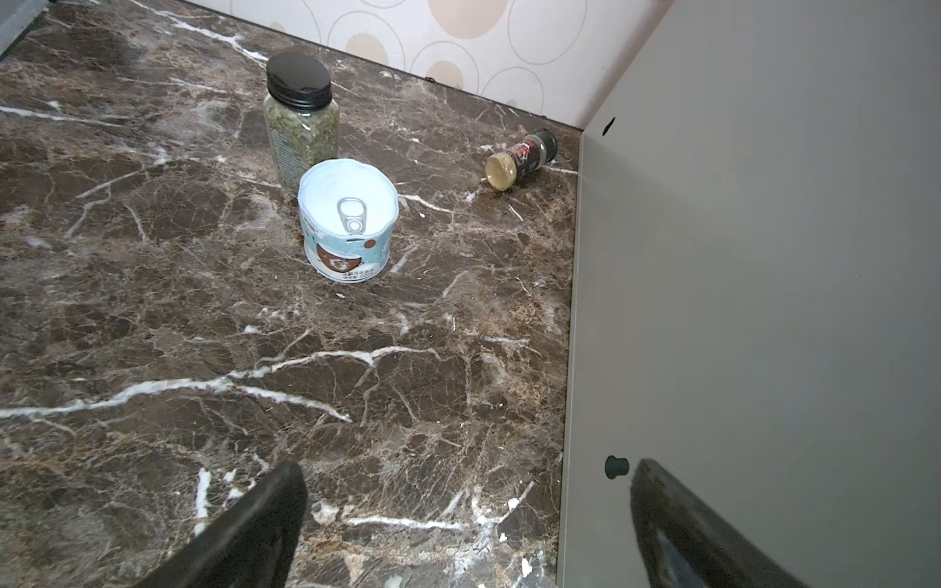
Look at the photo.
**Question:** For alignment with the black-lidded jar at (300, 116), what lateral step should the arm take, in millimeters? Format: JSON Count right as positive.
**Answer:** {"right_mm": -118}

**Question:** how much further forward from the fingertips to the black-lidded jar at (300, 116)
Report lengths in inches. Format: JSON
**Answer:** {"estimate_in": 8.3}

